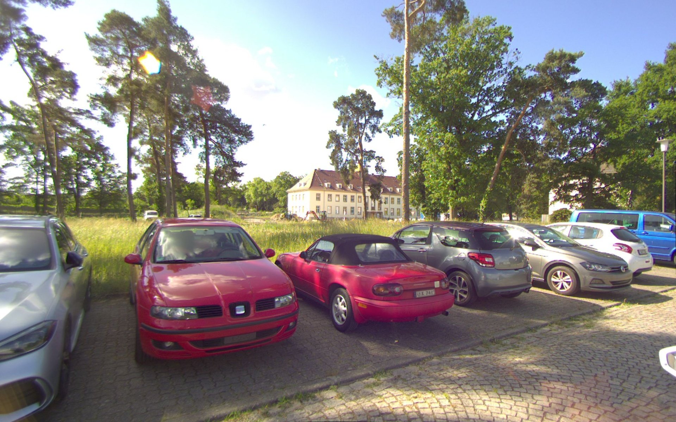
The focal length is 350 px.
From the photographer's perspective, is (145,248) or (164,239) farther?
(164,239)

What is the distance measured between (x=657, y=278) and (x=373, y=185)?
47.6m

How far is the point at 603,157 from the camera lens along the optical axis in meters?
50.2

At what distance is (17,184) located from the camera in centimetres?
7638

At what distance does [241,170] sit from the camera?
46574 mm

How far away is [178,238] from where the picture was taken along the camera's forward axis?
5.32 meters

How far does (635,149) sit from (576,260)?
198 ft

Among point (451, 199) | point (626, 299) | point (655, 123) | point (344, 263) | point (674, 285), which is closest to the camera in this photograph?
point (344, 263)

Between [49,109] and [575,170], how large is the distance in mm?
67186

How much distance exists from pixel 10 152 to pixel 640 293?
107032mm

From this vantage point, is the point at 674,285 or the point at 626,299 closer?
the point at 626,299

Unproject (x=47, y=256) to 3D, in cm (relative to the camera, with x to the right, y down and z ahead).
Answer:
(-297, 42, 351)

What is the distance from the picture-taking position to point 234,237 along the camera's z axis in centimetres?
572

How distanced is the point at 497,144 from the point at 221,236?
4696 centimetres

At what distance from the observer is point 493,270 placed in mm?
5975

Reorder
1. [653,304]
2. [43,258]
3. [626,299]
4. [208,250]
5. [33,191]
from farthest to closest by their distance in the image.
[33,191] → [626,299] → [653,304] → [208,250] → [43,258]

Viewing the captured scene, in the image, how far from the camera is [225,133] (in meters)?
47.9

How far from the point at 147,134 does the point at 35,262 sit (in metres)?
44.9

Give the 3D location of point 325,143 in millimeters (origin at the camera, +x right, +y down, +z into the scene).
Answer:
(-2386, -10826, 55566)

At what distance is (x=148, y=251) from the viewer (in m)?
4.24

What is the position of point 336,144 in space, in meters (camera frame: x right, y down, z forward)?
(-0.69, -10.99, 56.82)

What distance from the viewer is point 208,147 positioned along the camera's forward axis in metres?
42.3
